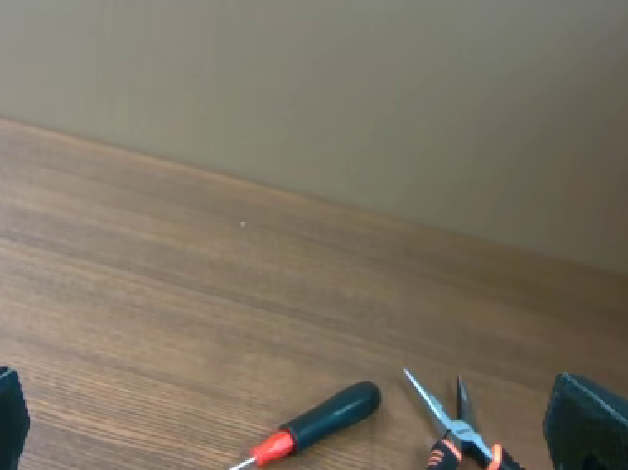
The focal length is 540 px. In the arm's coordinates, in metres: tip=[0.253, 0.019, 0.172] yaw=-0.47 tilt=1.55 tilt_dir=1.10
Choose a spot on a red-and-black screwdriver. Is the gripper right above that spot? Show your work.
Red-and-black screwdriver: at (315, 421)
Spot straight below the gripper: below the image
Offset right in the image ≈ 0.057 m
Offset up in the image ≈ 0.159 m
Image right, in the arm's axes = (cos(yaw), sin(yaw)) = (cos(-0.47), sin(-0.47)) = (0.892, -0.453)
Image up, in the arm's axes = (-sin(yaw), cos(yaw)) = (0.453, 0.892)
Move = offset right × image right + offset up × image up = 0.057 × (0.892, -0.453) + 0.159 × (0.453, 0.892) = (0.123, 0.116) m
Goal = tip + move = (0.253, 0.019) + (0.123, 0.116) = (0.376, 0.135) m
Length of the move = √(0.123² + 0.116²) = 0.169 m
Lined up (within 0.02 m)? 0.169 ≥ 0.02, so no
